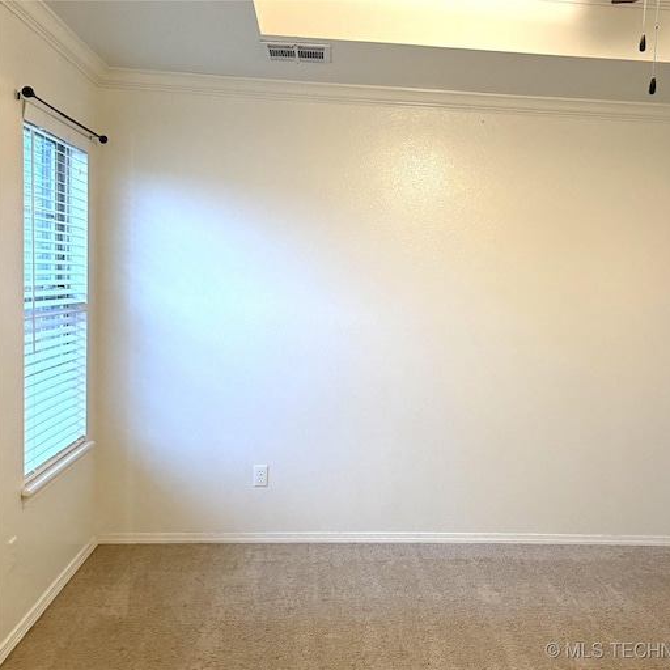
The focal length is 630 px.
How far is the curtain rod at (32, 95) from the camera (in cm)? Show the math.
Edges: (19, 90), (108, 138)
Physical size ≈ 40.8 cm
Size in pixels = sqrt((108 - 19)^2 + (138 - 90)^2) = 101 px
Depth = focal length * physical size / size in pixels = 630 * 40.8 / 101 = 254.5 cm
